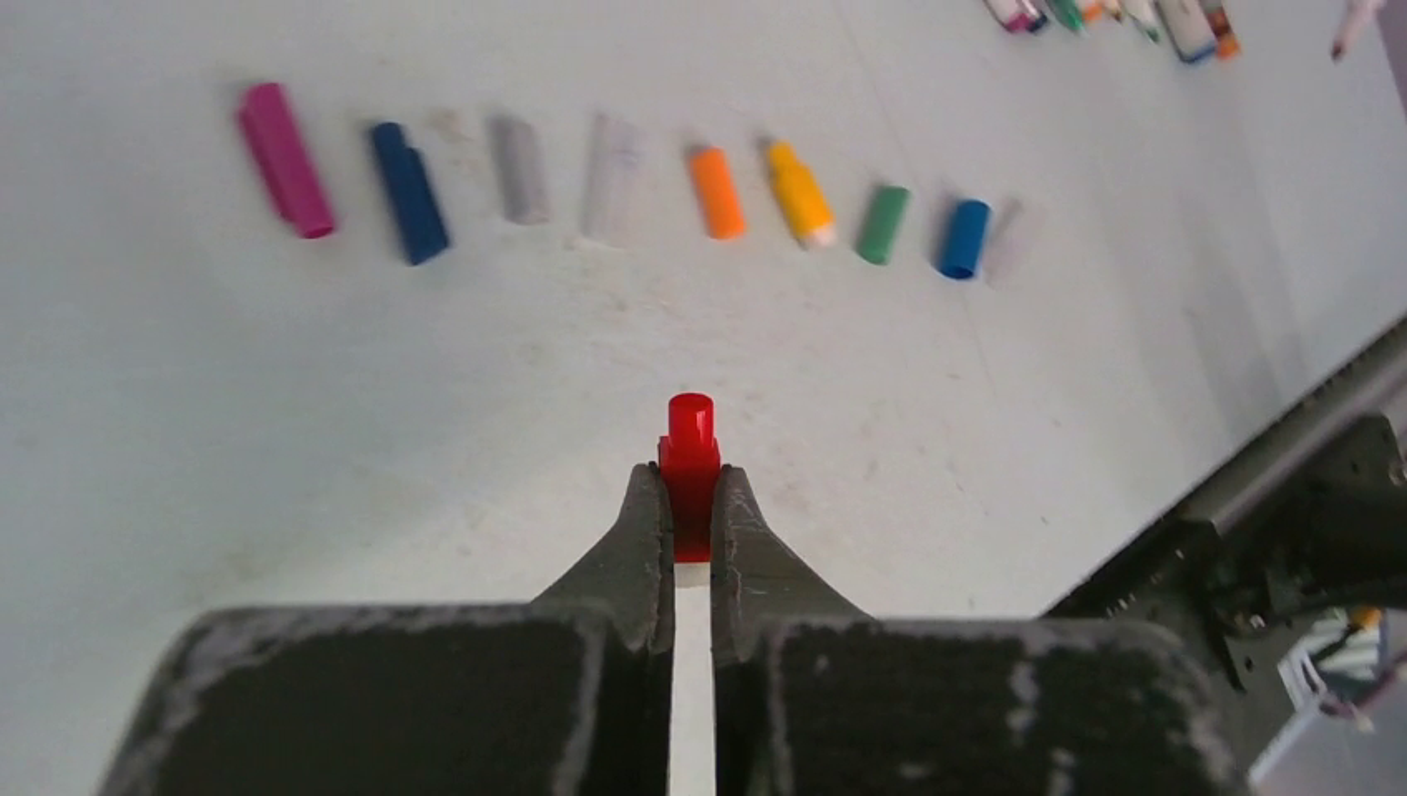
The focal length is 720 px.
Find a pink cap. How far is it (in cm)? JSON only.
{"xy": [266, 115], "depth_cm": 19.4}
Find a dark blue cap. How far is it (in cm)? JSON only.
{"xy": [397, 158], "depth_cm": 20.8}
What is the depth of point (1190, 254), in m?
0.38
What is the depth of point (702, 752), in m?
0.24
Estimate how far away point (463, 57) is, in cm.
22.7
